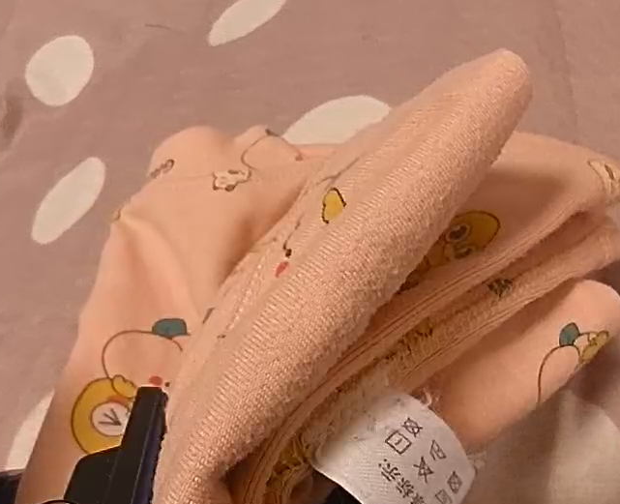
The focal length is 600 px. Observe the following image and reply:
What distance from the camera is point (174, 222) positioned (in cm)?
18.0

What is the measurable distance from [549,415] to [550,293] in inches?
2.26

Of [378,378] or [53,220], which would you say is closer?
[378,378]

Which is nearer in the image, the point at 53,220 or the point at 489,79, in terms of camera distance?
the point at 489,79

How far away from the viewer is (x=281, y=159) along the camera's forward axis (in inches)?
7.47

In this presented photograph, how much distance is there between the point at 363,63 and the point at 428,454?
26.1 centimetres

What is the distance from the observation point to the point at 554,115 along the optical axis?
8.61 inches

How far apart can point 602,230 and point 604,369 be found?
51 millimetres

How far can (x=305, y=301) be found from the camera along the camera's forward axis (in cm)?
7.8

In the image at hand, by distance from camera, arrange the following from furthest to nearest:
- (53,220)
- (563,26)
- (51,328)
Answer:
1. (53,220)
2. (51,328)
3. (563,26)

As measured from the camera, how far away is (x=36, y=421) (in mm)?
255

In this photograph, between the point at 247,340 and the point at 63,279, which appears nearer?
the point at 247,340

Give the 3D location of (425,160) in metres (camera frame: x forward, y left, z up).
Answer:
(0.085, -0.017, 0.013)

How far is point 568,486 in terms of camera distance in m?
0.141

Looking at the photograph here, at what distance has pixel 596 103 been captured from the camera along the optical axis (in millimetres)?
212

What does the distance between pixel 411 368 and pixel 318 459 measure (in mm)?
28

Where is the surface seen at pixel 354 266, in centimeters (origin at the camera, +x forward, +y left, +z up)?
(7.9, -0.6, -0.2)

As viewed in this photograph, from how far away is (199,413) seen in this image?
7.6cm

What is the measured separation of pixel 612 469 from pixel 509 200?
81 mm

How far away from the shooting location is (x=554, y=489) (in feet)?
0.466

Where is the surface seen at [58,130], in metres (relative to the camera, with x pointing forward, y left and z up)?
(0.450, 0.204, 0.101)

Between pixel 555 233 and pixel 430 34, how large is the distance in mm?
209

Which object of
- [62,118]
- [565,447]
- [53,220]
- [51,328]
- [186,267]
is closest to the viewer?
[565,447]
